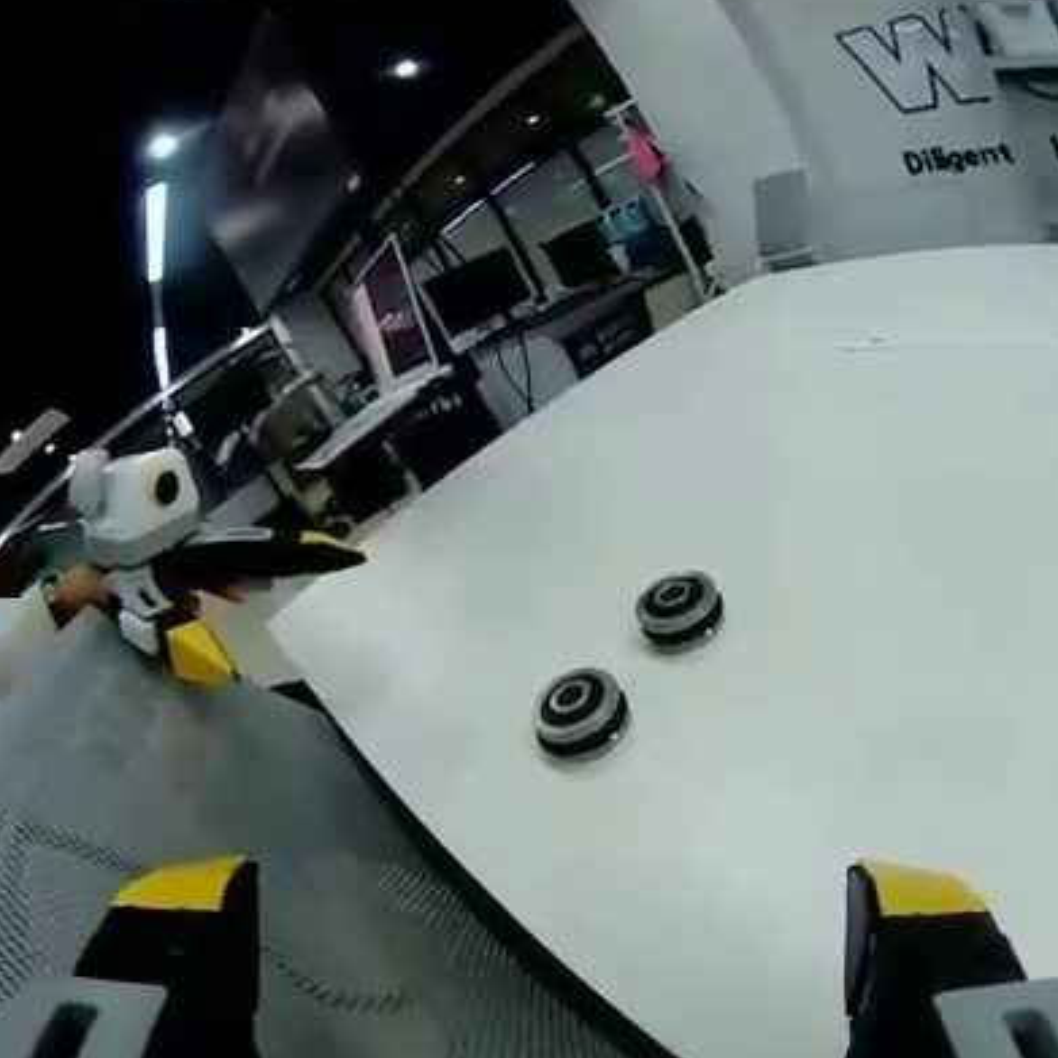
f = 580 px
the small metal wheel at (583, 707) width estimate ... 0.043 metres
